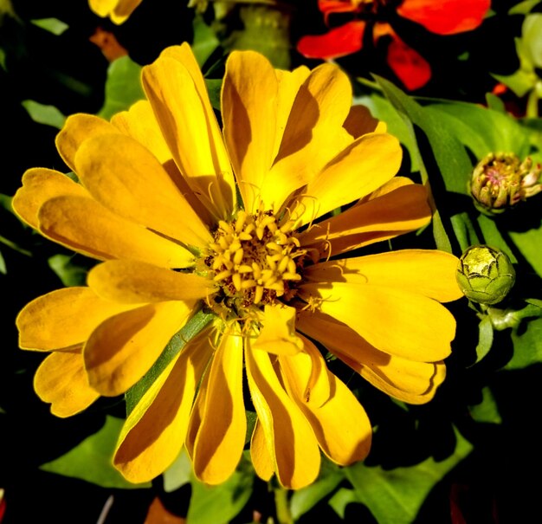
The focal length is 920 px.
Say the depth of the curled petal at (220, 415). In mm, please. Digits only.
146
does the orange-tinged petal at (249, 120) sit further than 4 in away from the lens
yes
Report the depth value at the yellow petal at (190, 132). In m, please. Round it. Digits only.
0.15
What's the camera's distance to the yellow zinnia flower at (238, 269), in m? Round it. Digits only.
0.15
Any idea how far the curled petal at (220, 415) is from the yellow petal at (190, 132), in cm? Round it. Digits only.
5
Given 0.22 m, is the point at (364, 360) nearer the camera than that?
yes
